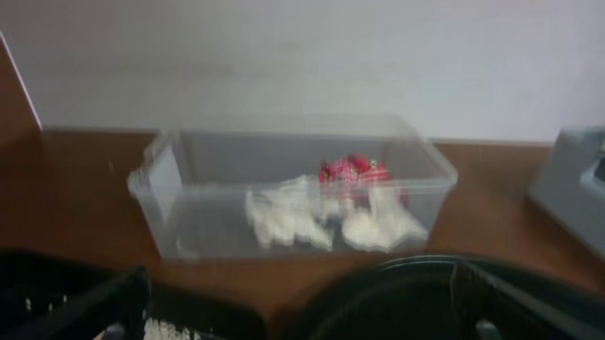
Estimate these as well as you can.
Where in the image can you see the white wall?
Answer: (x=302, y=57)
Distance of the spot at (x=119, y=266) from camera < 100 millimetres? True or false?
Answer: false
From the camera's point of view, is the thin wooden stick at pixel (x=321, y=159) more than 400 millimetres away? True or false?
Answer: I don't see a thin wooden stick.
